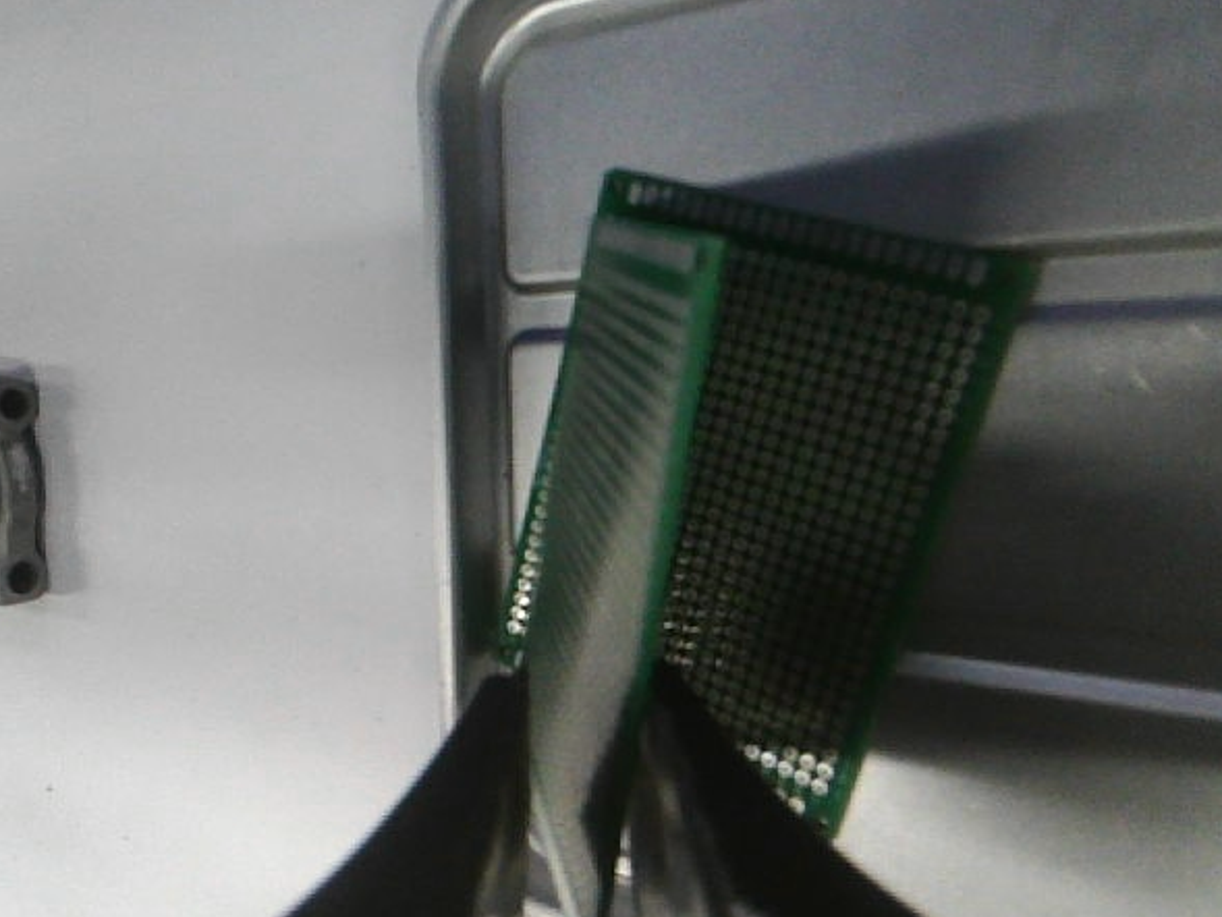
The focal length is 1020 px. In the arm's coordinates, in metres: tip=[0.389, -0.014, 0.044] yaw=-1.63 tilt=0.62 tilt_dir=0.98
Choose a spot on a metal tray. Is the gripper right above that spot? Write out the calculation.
Metal tray: pixel (1042, 806)
Spot straight below the gripper: (583, 746)
Gap right in the picture ≈ 0.043 m
Gap up in the picture ≈ -0.010 m
Picture right, in the arm's axes = (cos(yaw), sin(yaw)) = (cos(-1.63), sin(-1.63)) = (-0.059, -0.998)
Picture up, in the arm's axes = (-sin(yaw), cos(yaw)) = (0.998, -0.059)
Move = gap right * picture right + gap up * picture up = 0.043 * (-0.059, -0.998) + (-0.010) * (0.998, -0.059) = (-0.013, -0.042) m
New position = tip + move = (0.389, -0.014) + (-0.013, -0.042) = (0.376, -0.056) m
Distance to move = sqrt((-0.013)^2 + (-0.042)^2) = 0.044 m
Lined up (within 0.02 m)? 0.044 >= 0.02, so no
